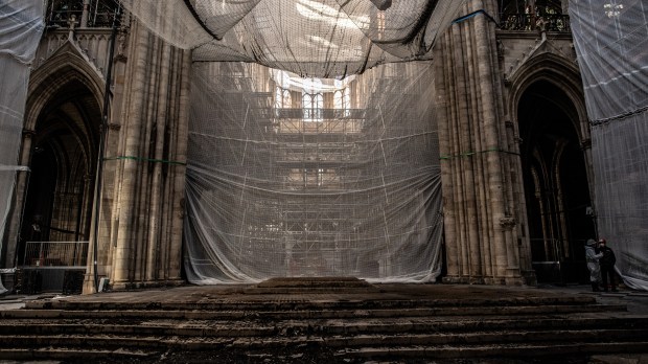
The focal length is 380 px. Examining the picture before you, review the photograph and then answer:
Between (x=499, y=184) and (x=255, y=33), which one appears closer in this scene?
(x=255, y=33)

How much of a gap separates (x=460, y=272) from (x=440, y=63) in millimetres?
7402

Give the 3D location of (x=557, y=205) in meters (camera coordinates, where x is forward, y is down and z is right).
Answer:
(20.41, 1.25, 12.44)

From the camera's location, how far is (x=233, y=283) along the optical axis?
11.9 m

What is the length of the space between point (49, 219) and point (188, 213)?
13.2 m

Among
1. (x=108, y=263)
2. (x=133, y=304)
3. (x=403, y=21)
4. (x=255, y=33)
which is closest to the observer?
(x=133, y=304)

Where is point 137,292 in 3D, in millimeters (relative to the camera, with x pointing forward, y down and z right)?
(9227, 2654, -4491)

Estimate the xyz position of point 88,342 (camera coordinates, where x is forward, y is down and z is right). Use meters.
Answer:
(4.34, 1.82, -2.67)

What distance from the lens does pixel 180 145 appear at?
498 inches

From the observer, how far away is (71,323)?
191 inches

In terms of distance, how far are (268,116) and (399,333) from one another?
10.4 meters

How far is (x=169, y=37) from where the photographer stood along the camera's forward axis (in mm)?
8070

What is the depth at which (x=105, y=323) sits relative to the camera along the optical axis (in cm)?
488

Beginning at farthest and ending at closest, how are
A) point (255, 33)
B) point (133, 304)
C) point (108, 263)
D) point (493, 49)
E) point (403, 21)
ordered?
point (493, 49) → point (108, 263) → point (255, 33) → point (403, 21) → point (133, 304)

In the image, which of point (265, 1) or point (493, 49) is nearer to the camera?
point (265, 1)

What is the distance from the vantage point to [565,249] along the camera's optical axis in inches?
768

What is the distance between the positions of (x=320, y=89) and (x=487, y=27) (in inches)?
249

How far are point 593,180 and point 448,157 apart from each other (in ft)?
18.5

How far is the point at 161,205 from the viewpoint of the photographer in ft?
39.5

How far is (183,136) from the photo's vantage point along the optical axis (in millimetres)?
12727

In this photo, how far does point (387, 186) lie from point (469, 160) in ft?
9.37

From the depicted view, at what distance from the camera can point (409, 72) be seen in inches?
560

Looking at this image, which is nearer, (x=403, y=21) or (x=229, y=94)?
(x=403, y=21)
